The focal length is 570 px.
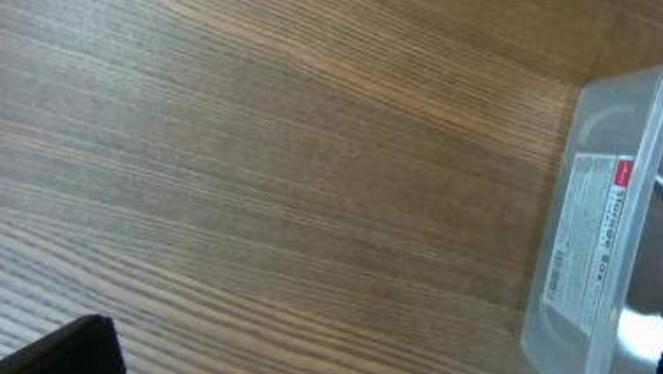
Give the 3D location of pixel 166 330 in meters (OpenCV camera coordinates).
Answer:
(-0.085, 0.074, 0.316)

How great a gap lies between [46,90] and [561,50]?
27.3 centimetres

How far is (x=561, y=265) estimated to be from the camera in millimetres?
285

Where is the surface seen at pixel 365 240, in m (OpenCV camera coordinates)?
(0.019, 0.029, 0.316)

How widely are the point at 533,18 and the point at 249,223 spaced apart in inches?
7.59

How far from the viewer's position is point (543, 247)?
0.32m

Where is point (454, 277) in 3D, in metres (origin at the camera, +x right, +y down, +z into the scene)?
(0.069, 0.051, 0.321)

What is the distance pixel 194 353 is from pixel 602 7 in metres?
0.29

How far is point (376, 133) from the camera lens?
30.9cm

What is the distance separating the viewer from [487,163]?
0.31m

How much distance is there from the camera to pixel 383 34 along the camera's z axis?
0.30 meters

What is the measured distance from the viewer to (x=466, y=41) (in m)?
0.31

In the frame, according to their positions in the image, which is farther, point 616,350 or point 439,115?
point 616,350

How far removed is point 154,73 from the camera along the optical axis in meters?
0.30

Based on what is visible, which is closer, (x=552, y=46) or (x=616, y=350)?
(x=552, y=46)

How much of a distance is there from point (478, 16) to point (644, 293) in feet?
0.63

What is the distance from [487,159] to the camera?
12.36 inches

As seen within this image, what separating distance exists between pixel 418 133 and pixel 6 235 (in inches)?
8.48

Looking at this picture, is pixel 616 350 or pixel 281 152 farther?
pixel 616 350

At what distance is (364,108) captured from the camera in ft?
1.01

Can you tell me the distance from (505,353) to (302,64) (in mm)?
199
